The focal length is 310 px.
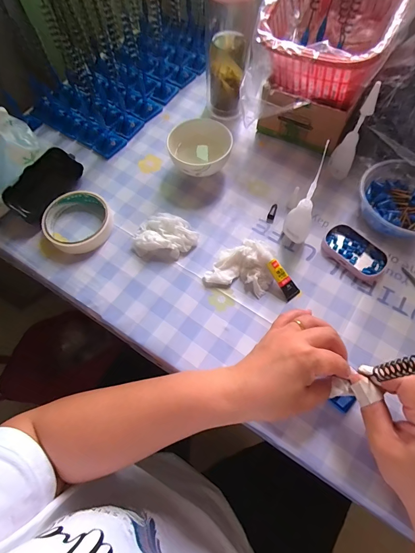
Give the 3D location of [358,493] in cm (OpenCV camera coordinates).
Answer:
(14.0, 20.1, 28.5)

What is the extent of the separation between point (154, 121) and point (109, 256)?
9.91 inches

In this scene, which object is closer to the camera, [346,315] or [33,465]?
[33,465]

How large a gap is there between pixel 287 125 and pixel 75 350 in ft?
2.83

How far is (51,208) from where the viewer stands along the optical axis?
0.40m

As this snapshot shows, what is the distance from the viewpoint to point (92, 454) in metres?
0.28

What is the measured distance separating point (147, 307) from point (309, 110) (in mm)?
341

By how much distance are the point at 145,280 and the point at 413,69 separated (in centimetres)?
39.5

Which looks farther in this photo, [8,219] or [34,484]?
[8,219]

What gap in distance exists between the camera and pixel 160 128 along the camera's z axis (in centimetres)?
49.8

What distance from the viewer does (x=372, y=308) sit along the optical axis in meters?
0.36

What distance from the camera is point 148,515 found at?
30.6 centimetres

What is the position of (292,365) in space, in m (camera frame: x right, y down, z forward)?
(0.074, 0.078, 0.269)

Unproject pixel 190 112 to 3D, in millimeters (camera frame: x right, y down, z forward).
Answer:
(-28, -279, 523)

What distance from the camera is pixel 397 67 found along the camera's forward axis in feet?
1.21

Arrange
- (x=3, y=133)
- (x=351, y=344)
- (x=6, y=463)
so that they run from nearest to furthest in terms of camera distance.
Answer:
(x=6, y=463)
(x=351, y=344)
(x=3, y=133)

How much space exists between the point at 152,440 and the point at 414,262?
36.7 cm

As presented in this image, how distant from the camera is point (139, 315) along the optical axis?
0.36 m

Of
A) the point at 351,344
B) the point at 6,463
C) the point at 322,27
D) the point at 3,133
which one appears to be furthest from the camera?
the point at 322,27

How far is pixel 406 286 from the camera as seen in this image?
37.2 centimetres

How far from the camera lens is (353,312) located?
1.181 feet

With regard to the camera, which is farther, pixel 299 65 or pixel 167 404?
pixel 299 65

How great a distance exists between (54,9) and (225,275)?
42.0 cm
